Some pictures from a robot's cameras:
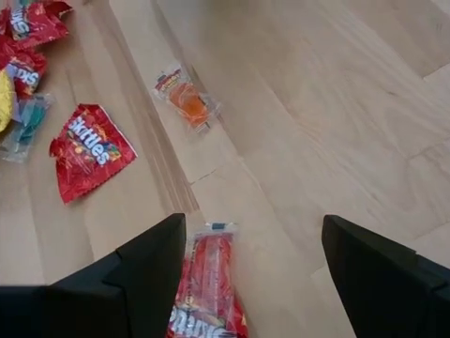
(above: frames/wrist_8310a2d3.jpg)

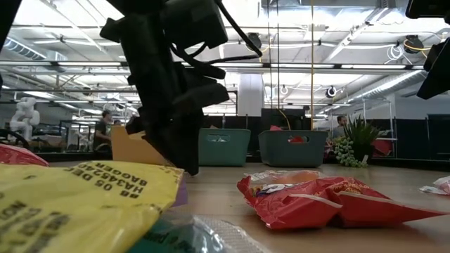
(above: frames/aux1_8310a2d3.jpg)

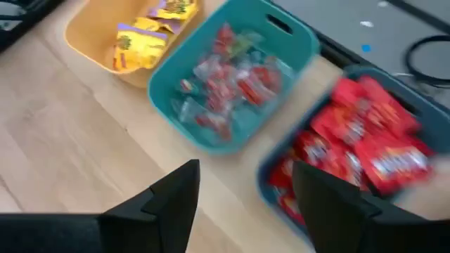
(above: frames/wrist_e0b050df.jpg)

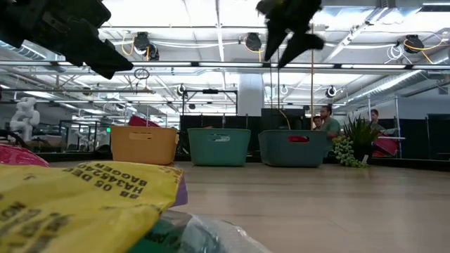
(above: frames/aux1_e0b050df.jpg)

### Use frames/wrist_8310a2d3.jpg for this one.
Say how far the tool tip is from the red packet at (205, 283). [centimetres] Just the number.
10

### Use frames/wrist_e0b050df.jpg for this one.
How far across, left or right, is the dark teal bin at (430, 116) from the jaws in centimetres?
22 right

